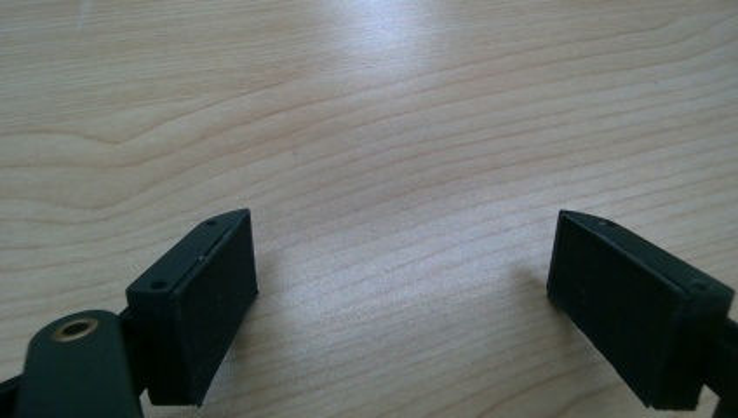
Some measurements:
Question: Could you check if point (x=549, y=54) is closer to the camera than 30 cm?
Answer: yes

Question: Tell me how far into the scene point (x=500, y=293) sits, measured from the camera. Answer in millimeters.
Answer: 102

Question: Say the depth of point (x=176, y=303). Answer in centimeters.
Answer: 5.9

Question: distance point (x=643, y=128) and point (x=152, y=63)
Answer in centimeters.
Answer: 18.1

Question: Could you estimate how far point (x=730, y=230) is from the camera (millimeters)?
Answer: 111

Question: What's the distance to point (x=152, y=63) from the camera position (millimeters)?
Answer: 144

